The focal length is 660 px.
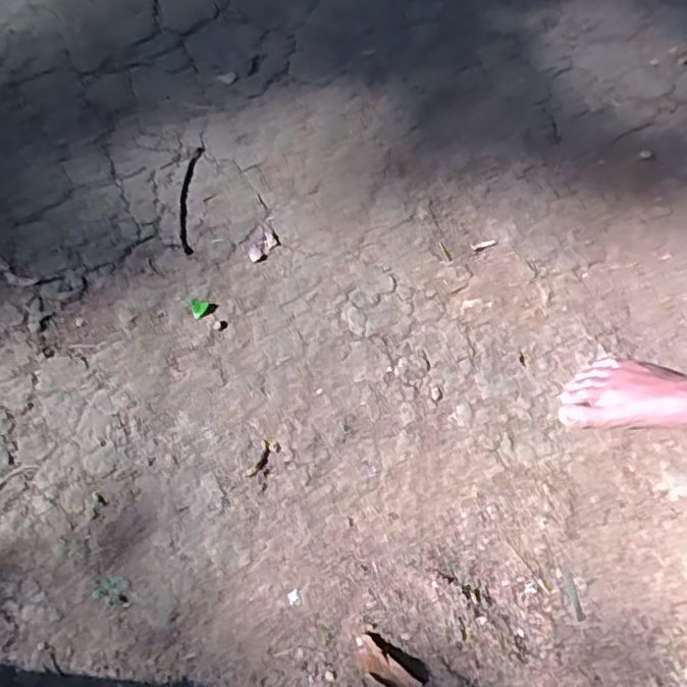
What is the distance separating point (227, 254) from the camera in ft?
2.891

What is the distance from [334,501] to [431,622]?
0.546 ft

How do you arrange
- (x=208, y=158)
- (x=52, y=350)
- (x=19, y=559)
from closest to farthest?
1. (x=19, y=559)
2. (x=52, y=350)
3. (x=208, y=158)

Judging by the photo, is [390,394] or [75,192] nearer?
[390,394]

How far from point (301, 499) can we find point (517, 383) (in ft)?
0.967

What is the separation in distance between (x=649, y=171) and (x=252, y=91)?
0.582 m

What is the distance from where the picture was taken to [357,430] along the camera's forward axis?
793 millimetres

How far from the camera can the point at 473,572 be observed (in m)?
0.728

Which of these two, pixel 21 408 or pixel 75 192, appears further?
pixel 75 192

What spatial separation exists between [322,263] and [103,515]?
0.409m

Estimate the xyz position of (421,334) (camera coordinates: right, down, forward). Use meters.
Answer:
(0.099, -0.011, 0.830)

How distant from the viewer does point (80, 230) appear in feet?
2.900

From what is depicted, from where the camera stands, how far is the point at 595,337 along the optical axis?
82.3 centimetres

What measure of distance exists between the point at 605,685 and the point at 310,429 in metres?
0.417

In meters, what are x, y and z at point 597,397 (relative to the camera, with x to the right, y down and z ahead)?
(0.297, 0.063, 0.767)

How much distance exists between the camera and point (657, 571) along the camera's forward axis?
0.731 m

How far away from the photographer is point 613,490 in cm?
76.4

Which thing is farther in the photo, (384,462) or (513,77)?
(513,77)

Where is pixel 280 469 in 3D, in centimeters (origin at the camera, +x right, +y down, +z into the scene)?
(-7.4, 14.9, 77.8)

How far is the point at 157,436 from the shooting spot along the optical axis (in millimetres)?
791

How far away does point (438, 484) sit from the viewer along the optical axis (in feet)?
2.506

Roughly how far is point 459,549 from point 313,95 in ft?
2.149

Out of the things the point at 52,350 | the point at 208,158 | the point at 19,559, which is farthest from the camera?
the point at 208,158
